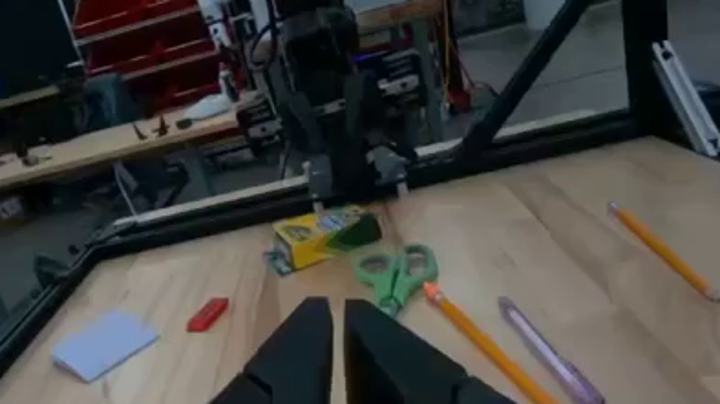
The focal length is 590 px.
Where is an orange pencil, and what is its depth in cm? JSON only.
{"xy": [466, 326], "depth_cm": 43.1}
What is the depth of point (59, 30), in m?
4.831
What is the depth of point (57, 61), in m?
4.867
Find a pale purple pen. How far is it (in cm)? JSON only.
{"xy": [585, 395], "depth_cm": 33.9}
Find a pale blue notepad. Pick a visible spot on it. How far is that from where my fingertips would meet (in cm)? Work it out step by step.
Where the fingertips would meet: pixel (346, 333), depth: about 11.0 cm
Pale blue notepad: pixel (94, 350), depth: about 57.0 cm
Forward = object depth - fingertip depth = 57.0 - 11.0 = 46.0 cm
Right of the fingertips: about -20.0 cm
Down from the fingertips: about 9.7 cm
Distance = sqrt(forward^2 + right^2 + down^2) = sqrt(46.0^2 + (-20.0)^2 + 9.7^2) = 51.1 cm
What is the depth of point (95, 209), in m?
4.240
